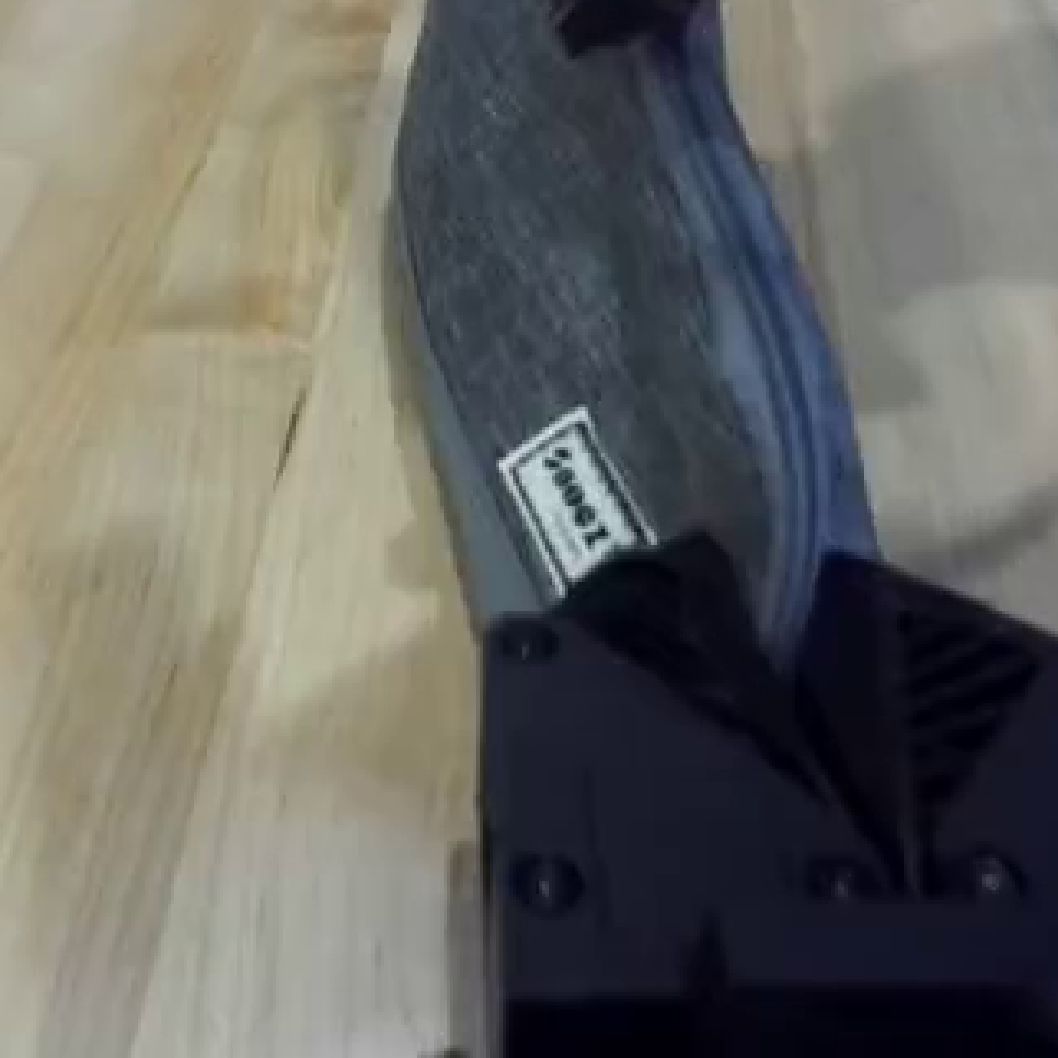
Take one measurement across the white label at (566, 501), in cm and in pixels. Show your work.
Actual span ≈ 2.1 cm
Endpoints: (520, 525), (616, 476)
Span in the image = √((616 − 520)² + (525 − 476)²) = 108 px
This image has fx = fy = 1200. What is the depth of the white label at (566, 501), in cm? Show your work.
Depth = focal length × actual span ÷ span in the image = 1200 × 2.1 ÷ 108 = 23.3 cm
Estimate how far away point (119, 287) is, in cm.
32.4
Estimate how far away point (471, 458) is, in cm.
24.9
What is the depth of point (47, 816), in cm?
22.7
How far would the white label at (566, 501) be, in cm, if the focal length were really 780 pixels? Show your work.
Depth = focal length × actual span ÷ span in the image = 780 × 2.1 ÷ 108 = 15.2 cm
